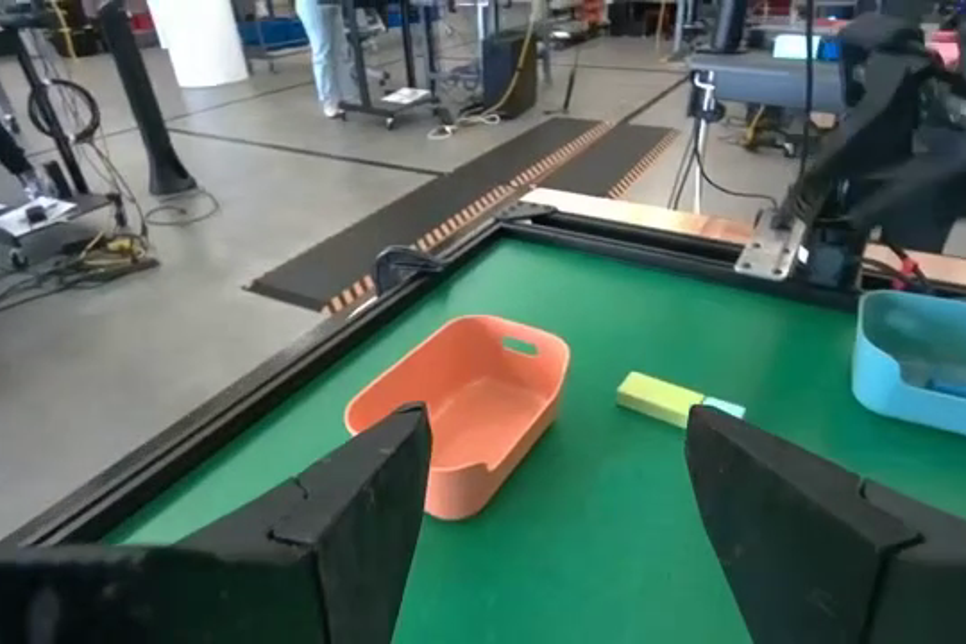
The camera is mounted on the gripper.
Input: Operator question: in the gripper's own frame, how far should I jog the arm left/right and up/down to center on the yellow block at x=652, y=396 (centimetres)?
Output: To line the gripper up with the yellow block at x=652, y=396 in its own frame, it should move 10.0 centimetres to the right and 14.7 centimetres down.
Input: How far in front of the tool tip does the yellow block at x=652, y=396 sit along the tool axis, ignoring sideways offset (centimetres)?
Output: Along the gripper's pointing direction, the yellow block at x=652, y=396 lies ahead of the fingertips by 30.5 centimetres.
